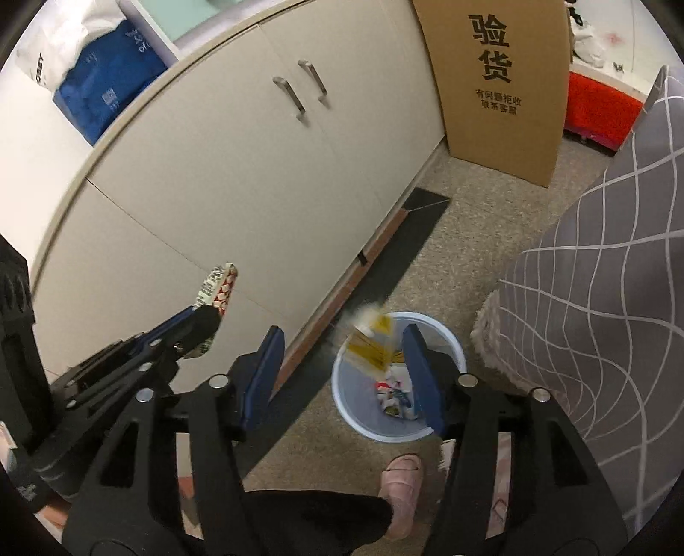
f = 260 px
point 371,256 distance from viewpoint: 34 in
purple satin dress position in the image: Can't see any purple satin dress
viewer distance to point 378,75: 22 in
